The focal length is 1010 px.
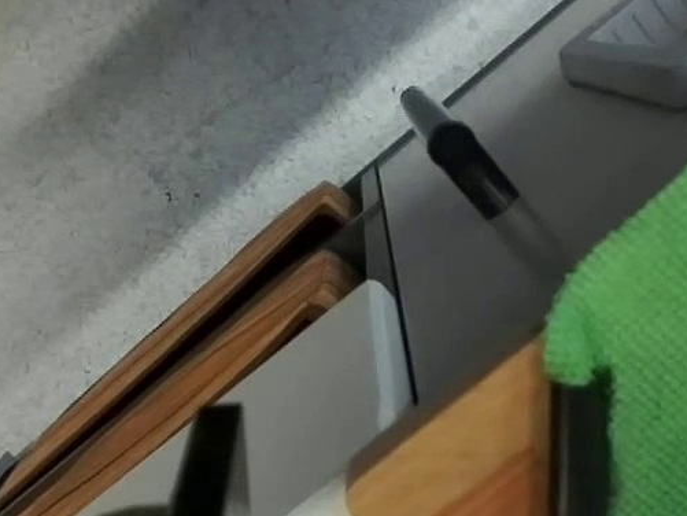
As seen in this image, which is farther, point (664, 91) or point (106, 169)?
point (106, 169)

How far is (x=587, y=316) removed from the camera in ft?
0.624

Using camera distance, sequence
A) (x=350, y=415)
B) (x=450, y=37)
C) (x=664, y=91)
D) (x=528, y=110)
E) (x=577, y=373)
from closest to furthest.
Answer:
(x=577, y=373)
(x=350, y=415)
(x=664, y=91)
(x=528, y=110)
(x=450, y=37)

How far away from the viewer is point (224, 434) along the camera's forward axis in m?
0.141

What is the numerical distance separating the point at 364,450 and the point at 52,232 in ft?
2.075

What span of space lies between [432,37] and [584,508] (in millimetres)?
595

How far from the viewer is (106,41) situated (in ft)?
2.497

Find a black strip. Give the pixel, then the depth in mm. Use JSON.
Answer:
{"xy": [579, 497], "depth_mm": 193}

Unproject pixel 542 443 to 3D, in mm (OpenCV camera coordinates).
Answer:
(40, 37, 198)

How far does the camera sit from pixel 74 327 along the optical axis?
813 millimetres

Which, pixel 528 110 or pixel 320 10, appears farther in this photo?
pixel 320 10

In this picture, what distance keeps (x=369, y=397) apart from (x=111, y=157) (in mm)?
574

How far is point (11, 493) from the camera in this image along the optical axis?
68.5 centimetres

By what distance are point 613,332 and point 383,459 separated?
0.052 m

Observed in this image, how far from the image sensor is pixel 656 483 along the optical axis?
0.198m

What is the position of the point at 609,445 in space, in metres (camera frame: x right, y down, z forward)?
(0.053, 0.037, 0.196)

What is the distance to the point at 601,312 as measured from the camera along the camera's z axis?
0.191m

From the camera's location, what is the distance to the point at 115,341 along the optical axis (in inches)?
32.07
